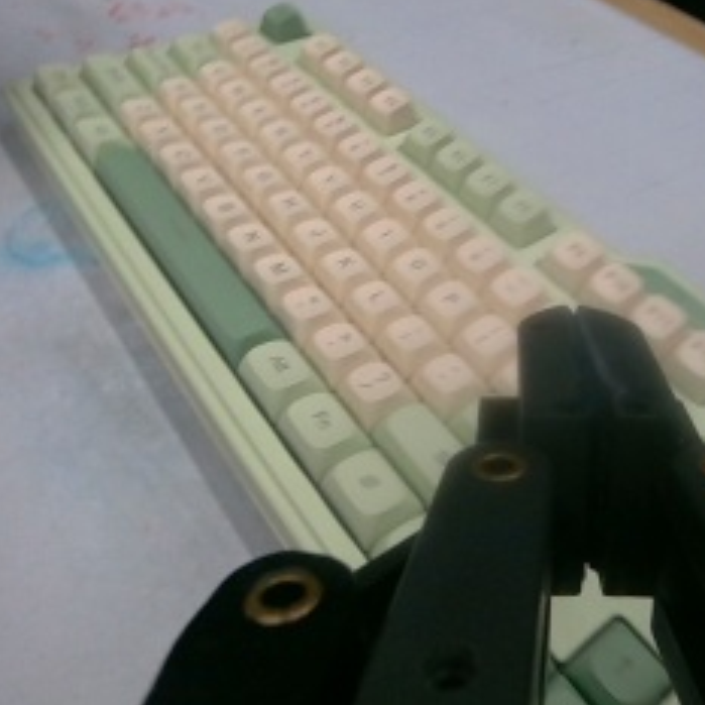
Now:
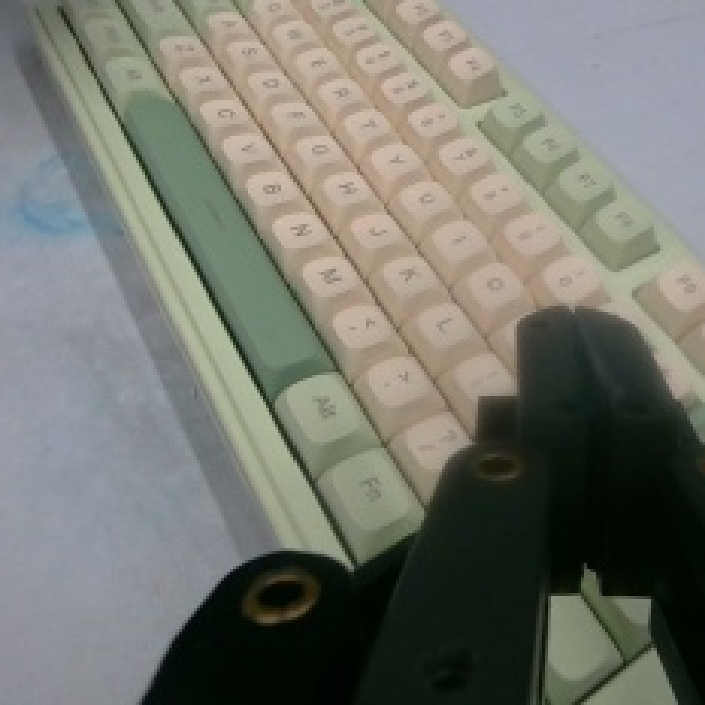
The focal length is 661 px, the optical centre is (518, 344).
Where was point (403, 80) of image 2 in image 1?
[332, 117]
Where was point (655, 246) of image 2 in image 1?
[552, 227]
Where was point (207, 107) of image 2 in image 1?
[165, 151]
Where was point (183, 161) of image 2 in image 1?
[148, 193]
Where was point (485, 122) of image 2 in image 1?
[405, 145]
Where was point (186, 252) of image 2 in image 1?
[155, 263]
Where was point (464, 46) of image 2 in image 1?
[382, 88]
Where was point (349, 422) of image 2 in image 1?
[300, 373]
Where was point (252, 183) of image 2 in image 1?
[208, 204]
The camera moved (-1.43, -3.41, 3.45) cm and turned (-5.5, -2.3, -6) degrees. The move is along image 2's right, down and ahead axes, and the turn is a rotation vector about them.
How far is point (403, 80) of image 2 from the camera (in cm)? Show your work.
Same point in image 1: (332, 117)
Lens distortion: small
Without the rotation = (332, 117) rotated by (5.5, 2.3, 6) degrees = (382, 28)
Shift in y = 28 - 80 = -52 px
Pixels from centre = 28 - 344 = -316 px
Depth = (focal length * move down - pixels from centre * move ahead) / shift = (661 * (-3.41) - (-316) * 3.45) / (-52) = (-2254.01 - (-1090.2)) / (-52) = -1163.81 / (-52) = 22.4 cm
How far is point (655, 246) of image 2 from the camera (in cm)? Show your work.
Same point in image 1: (552, 227)
Lens distortion: small
Without the rotation = (552, 227) rotated by (5.5, 2.3, 6) degrees = (595, 166)
Shift in y = 166 - 246 = -80 px
Pixels from centre = 166 - 344 = -178 px
Depth = (focal length * move down - pixels from centre * move ahead) / shift = (661 * (-3.41) - (-178) * 3.45) / (-80) = (-2254.01 - (-614.1)) / (-80) = -1639.91 / (-80) = 20.5 cm
